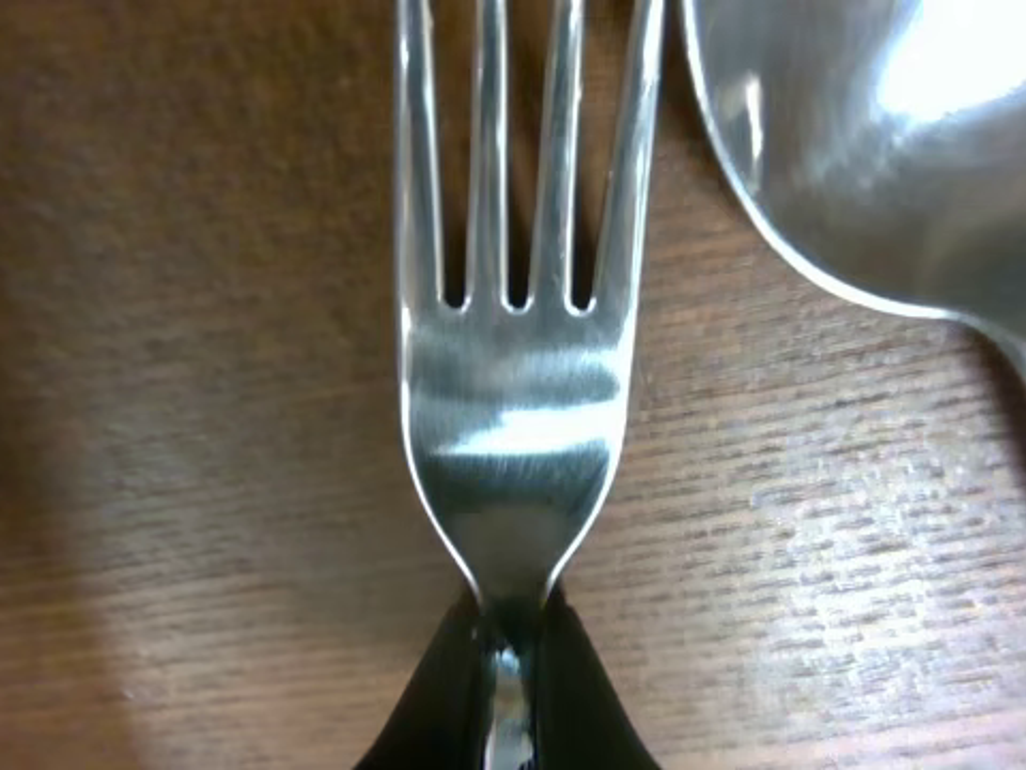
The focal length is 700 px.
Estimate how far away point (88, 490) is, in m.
0.09
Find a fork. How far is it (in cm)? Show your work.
Pixel: (516, 373)
Opposite edges: (400, 384), (627, 384)
Size in pixels = 627 − 400 = 227 px
Real size ≈ 2.6 cm
Depth = focal length × real size / size in pixels = 700 × 2.6 / 227 = 8.0 cm
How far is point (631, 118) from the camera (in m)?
0.07
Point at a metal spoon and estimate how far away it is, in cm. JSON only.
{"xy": [920, 120], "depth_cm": 6.9}
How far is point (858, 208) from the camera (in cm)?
7.3
